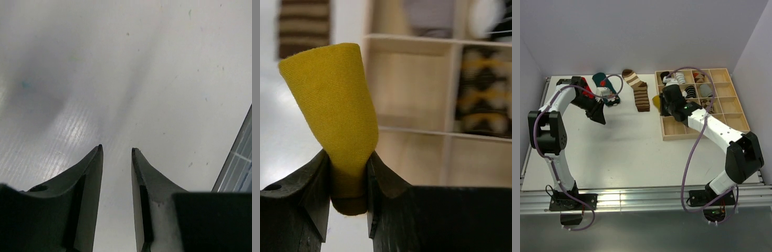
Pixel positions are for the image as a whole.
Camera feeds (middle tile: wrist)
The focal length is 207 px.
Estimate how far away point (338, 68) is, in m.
0.11
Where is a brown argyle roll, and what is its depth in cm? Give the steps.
Location: (486, 89)
Opposite edges: (486, 135), (495, 48)
Span in pixels = √((495 − 486)² + (135 − 48)²) = 87 px
True span ≈ 10.2 cm
Distance from the camera = focal length × true span ÷ span in pixels = 207 × 10.2 ÷ 87 = 24.3 cm
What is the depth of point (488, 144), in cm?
27.9
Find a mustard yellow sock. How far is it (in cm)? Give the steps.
Location: (334, 100)
Opposite edges: (316, 47), (355, 203)
Span in pixels = √((355 − 316)² + (203 − 47)²) = 161 px
True span ≈ 8.9 cm
Distance from the camera = focal length × true span ÷ span in pixels = 207 × 8.9 ÷ 161 = 11.4 cm
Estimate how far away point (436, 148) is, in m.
0.28
